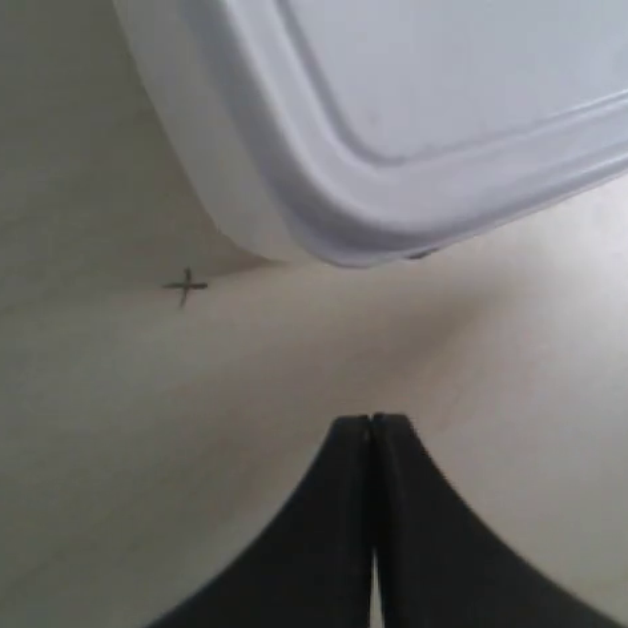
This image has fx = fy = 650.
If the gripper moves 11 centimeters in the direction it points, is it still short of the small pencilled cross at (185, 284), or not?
No
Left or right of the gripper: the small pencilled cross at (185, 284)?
Left
